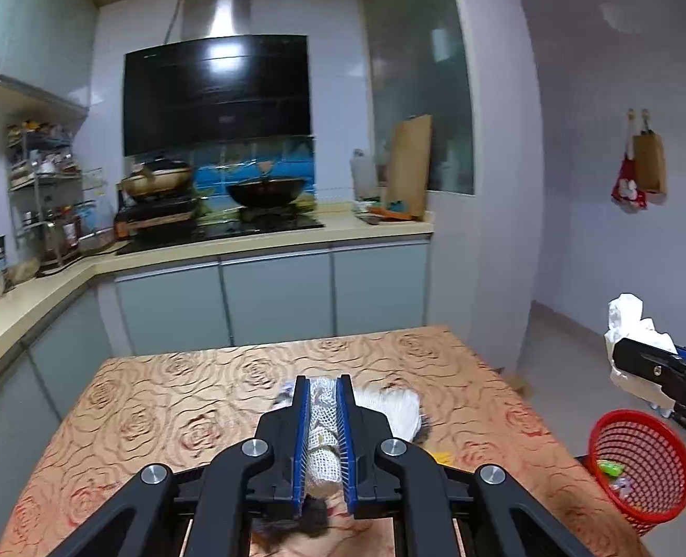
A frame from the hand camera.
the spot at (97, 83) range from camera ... 99.5 centimetres.
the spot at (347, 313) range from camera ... 114.7 centimetres.
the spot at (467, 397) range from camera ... 39.2 centimetres.
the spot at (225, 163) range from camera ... 136.8 centimetres.
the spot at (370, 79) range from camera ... 144.6 centimetres.
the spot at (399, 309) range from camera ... 121.9 centimetres.
